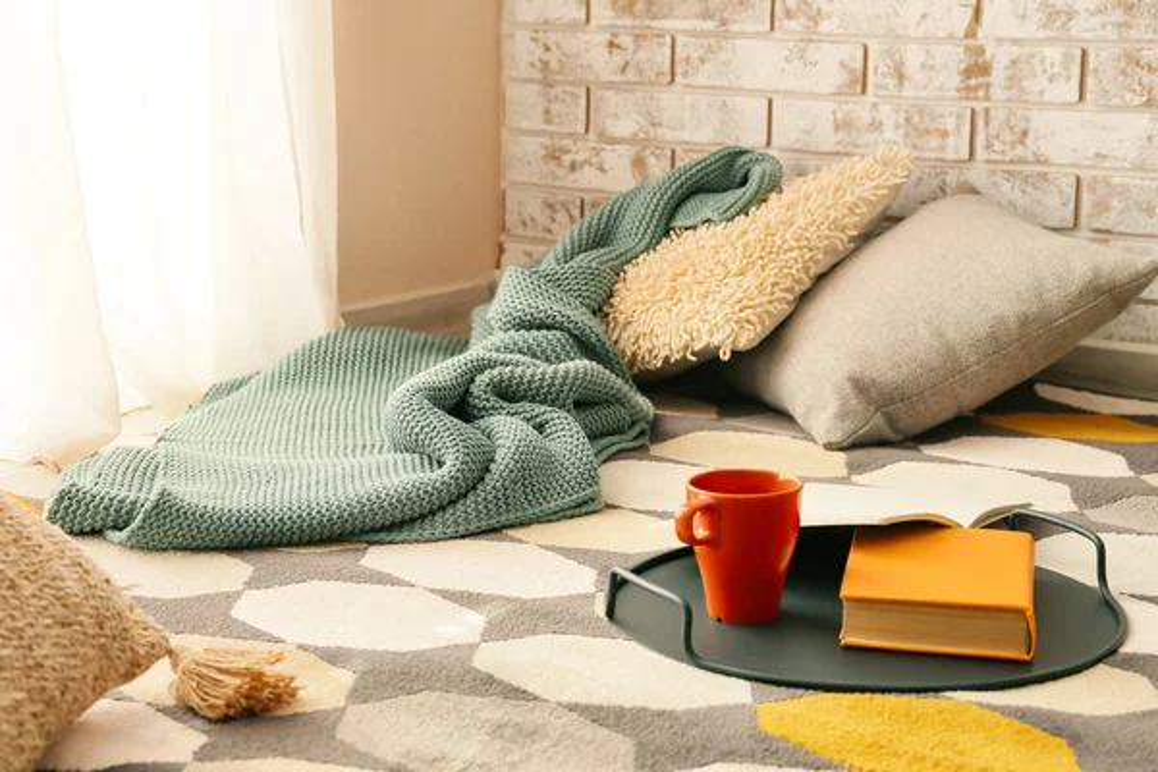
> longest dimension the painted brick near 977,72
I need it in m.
0.26 meters
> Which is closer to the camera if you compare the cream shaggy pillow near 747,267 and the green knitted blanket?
the green knitted blanket
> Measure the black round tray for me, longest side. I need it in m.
0.42 meters
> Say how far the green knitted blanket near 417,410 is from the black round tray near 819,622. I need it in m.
0.58 meters
